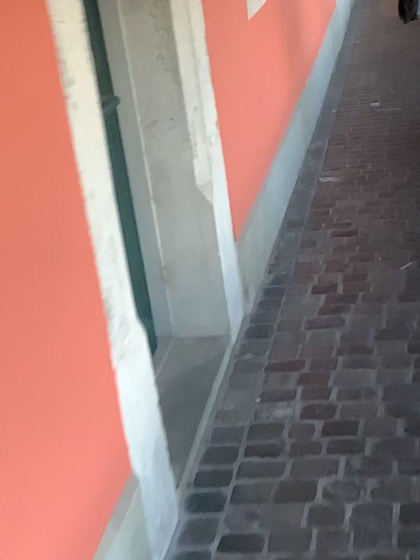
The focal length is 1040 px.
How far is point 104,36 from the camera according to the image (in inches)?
109

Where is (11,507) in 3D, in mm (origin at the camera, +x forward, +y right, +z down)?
(1551, -282, 324)

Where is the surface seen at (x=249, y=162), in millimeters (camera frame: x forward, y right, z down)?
(3808, 148, -432)

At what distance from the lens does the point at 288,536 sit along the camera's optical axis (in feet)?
7.40

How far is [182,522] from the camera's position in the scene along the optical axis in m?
2.36

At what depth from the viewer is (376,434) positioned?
2579 millimetres

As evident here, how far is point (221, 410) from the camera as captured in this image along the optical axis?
2793 millimetres

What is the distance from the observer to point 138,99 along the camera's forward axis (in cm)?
294

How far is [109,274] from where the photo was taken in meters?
2.07

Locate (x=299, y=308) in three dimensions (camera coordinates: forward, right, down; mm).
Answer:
(3362, 287, 91)

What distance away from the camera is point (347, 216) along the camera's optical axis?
13.5 feet

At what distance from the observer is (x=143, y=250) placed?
3071 mm
